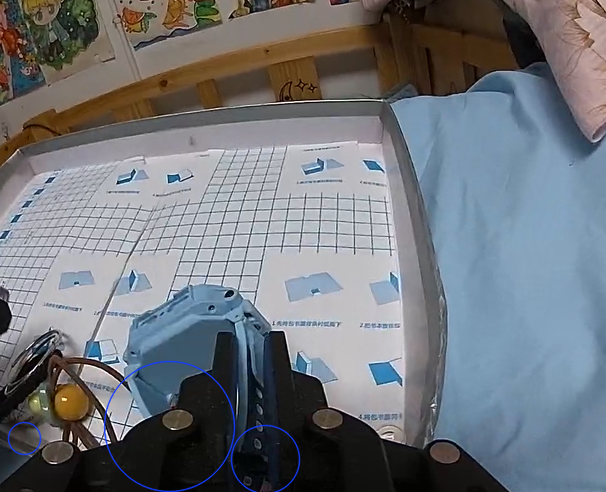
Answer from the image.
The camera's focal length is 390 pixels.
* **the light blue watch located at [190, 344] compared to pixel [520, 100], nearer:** light blue watch located at [190, 344]
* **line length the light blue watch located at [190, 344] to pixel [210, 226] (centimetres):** 11.7
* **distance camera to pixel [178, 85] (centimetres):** 91.1
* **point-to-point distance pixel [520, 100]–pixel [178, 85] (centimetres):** 88.4
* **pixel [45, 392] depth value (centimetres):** 13.7
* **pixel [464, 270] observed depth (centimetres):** 16.7
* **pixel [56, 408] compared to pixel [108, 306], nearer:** pixel [56, 408]
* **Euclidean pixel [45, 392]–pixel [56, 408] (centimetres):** 0.9
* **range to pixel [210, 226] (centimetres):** 23.1
